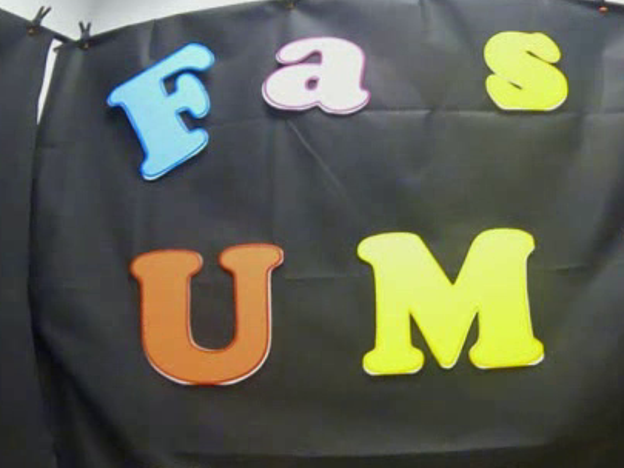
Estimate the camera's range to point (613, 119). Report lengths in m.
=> Roughly 0.847 m.
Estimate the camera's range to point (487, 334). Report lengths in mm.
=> I'd say 791 mm.
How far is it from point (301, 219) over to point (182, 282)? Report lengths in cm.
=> Roughly 25.5 cm in a straight line.
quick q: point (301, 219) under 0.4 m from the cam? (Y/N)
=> N
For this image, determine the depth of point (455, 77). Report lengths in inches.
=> It's about 36.8 in away.
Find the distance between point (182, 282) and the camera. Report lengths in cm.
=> About 88.7 cm.
